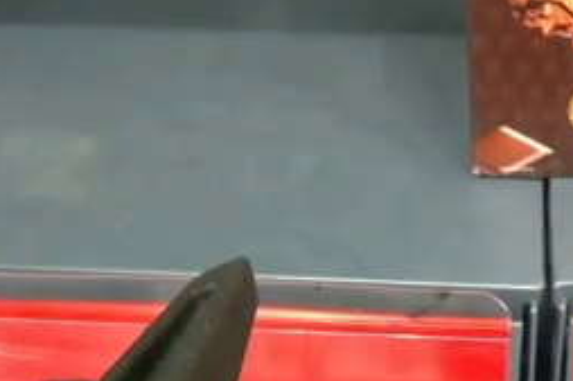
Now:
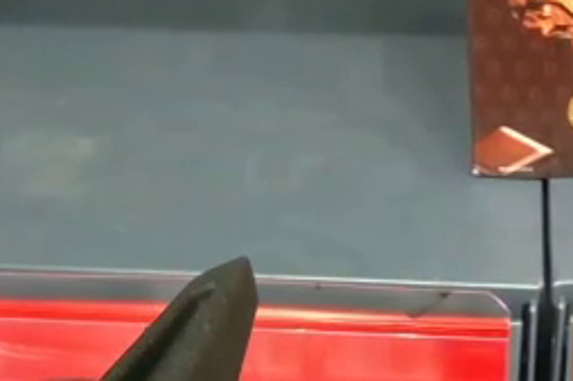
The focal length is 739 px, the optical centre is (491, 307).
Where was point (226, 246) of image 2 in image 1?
[225, 247]
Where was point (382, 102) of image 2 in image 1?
[382, 102]
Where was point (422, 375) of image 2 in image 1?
[422, 376]
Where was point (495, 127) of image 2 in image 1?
[495, 127]
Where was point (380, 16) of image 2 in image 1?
[380, 16]
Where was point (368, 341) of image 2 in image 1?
[368, 342]
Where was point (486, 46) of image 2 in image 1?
[486, 45]
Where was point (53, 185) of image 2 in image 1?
[51, 185]
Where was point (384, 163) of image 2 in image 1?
[384, 163]
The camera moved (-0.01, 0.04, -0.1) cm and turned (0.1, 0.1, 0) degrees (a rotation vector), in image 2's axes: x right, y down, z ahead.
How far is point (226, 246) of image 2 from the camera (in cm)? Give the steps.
Same point in image 1: (225, 247)
Lens distortion: small
With the camera's turn undone = (225, 247) rotated by (-0.1, -0.1, 0) degrees = (224, 248)
Disparity in x = 224 - 226 = -2 px, too small to triangulate
Estimated depth ~ 23.1 cm
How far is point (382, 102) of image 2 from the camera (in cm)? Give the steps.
Same point in image 1: (382, 102)
Lens distortion: small
With the camera's turn undone = (382, 102) rotated by (-0.1, -0.1, 0) degrees = (381, 103)
Disparity in x = 381 - 382 = -1 px, too small to triangulate
Estimated depth ~ 27.6 cm
